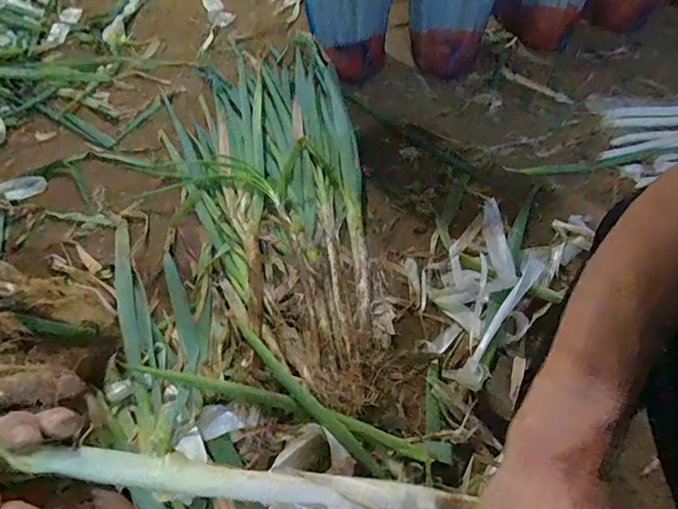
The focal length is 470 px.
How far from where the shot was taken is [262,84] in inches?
49.20

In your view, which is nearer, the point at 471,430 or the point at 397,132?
the point at 471,430

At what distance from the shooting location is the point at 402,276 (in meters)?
0.942

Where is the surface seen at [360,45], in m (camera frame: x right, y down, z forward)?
(0.060, -0.571, 1.271)

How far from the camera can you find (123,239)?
1.022 meters

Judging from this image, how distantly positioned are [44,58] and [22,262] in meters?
0.794

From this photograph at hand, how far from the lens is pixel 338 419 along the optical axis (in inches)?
30.10

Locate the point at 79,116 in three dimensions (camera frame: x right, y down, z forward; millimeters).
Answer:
(-738, -394, 1325)

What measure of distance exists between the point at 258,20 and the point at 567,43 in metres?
1.011

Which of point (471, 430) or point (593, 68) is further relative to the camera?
point (593, 68)

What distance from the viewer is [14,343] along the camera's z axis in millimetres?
720

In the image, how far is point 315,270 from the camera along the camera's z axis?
92.8 cm

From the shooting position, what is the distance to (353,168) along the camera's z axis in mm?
1059

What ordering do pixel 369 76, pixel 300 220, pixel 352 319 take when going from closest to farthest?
pixel 352 319 < pixel 300 220 < pixel 369 76

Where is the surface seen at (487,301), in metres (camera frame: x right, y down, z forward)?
(0.285, 0.091, 0.892)

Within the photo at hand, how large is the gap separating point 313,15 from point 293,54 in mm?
124

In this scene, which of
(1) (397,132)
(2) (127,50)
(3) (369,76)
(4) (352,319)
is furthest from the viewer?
(2) (127,50)

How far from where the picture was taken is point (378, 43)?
127.3cm

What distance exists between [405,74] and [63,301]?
101.2 centimetres

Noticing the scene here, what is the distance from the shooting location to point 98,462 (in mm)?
296

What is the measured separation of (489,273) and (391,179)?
0.312 metres

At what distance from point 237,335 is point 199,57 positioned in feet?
3.233

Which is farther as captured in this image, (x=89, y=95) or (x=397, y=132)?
(x=89, y=95)
